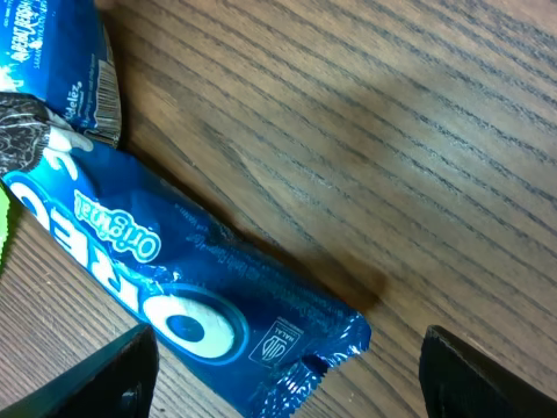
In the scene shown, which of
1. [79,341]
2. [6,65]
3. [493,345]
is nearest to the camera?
[6,65]

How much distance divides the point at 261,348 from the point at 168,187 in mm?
61

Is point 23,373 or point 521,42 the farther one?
point 23,373

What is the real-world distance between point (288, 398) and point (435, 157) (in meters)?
0.09

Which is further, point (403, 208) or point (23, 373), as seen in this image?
point (23, 373)

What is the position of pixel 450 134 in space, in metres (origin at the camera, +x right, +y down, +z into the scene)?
(0.058, -0.025, 0.124)

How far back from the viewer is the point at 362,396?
14.2cm

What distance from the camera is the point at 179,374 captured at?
15.7 centimetres

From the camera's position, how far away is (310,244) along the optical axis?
0.14m

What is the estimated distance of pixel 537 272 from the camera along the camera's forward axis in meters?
0.12

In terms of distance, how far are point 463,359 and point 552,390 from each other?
8.7 cm

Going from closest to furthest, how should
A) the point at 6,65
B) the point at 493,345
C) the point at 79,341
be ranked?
the point at 6,65 → the point at 493,345 → the point at 79,341

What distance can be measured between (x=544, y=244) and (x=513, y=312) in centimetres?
2.6

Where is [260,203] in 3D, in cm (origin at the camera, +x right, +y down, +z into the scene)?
(-0.7, -0.2, 14.1)

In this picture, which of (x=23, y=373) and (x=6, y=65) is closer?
(x=6, y=65)

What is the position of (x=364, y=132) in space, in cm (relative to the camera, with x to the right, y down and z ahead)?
(3.0, -2.6, 13.0)

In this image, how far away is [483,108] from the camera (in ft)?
0.40

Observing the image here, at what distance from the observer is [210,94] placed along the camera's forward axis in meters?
0.14

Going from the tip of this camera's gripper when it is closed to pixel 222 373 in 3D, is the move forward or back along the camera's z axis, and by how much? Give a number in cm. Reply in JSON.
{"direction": "forward", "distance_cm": 2.2}

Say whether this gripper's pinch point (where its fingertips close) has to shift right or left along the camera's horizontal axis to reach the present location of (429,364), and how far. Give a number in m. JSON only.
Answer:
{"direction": "right", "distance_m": 0.034}

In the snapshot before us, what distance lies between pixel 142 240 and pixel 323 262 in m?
0.06

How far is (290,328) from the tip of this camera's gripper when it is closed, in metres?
0.02

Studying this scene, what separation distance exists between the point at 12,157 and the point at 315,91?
98 mm

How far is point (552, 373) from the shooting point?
0.13 metres

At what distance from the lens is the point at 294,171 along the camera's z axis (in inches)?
5.39

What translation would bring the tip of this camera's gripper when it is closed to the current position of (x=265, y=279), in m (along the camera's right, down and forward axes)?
(-0.006, -0.012, 0.024)

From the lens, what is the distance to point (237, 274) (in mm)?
117
